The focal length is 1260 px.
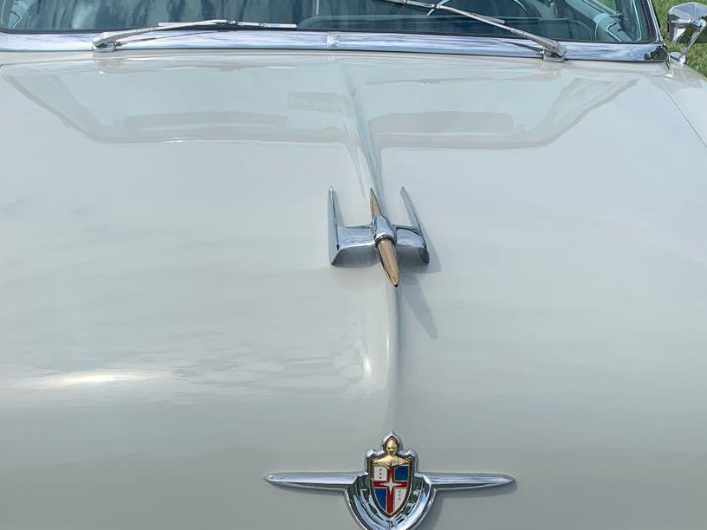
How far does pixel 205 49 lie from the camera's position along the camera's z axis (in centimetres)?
294

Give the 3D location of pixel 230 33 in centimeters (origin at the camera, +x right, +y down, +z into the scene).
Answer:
(-29, -53, 299)

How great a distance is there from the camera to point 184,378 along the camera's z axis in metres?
1.69

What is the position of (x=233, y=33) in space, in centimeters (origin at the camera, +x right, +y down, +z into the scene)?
(-28, -53, 299)

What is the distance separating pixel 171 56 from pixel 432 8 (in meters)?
0.67

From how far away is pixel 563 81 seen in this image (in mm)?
2858

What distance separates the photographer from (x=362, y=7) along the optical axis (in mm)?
3115

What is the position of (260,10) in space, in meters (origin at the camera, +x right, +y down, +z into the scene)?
(-0.22, -0.60, 3.06)

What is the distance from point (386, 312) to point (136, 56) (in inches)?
53.6

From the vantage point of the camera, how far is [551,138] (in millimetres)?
2409

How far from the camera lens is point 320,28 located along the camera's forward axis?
305cm

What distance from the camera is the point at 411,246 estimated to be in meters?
1.88

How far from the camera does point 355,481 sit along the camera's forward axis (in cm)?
166

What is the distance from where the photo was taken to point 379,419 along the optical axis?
1670 mm
